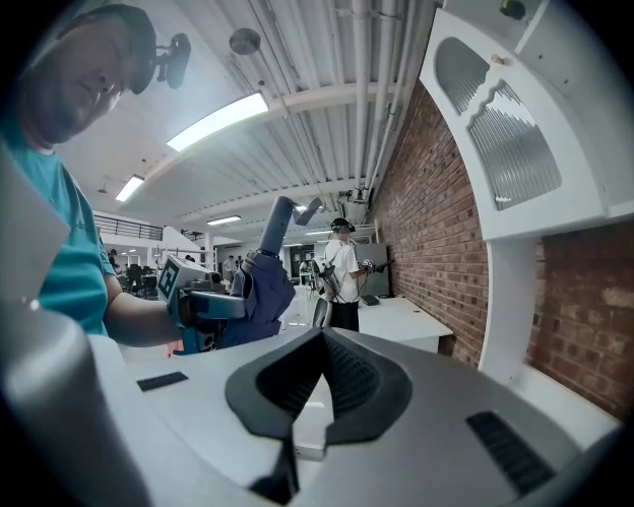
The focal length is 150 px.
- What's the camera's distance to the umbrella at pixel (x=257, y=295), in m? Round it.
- About 0.2 meters
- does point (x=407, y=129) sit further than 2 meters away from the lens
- No
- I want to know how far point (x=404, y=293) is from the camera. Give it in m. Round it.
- About 1.7 meters
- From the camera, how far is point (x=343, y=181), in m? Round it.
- About 2.9 meters
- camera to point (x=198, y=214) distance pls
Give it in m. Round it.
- About 3.7 meters
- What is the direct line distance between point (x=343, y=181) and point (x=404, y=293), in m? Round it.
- About 2.4 meters
